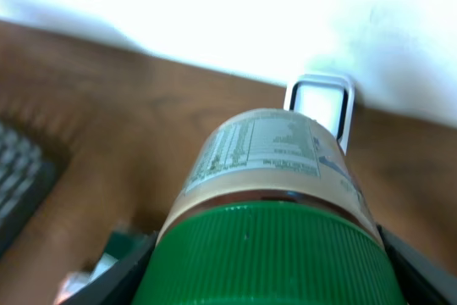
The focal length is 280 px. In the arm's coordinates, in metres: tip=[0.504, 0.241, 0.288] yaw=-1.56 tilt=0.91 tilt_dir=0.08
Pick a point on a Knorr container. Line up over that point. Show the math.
Knorr container: at (269, 241)
Where the gripper would land: (260, 252)
Gap right in the image ≈ 0.006 m
Gap up in the image ≈ -0.002 m
Image right, in the arm's axes = (cos(yaw), sin(yaw)) = (cos(-1.56), sin(-1.56)) = (0.011, -1.000)
Image up, in the arm's axes = (-sin(yaw), cos(yaw)) = (1.000, 0.011)
Move = gap right * image right + gap up * image up = 0.006 * (0.011, -1.000) + (-0.002) * (1.000, 0.011) = (-0.002, -0.006) m
Target = tip + move = (0.504, 0.241) + (-0.002, -0.006) = (0.502, 0.235) m
Length of the move = sqrt((-0.002)^2 + (-0.006)^2) = 0.006 m
Lined up before the move (within 0.02 m)? 0.006 < 0.02, so yes
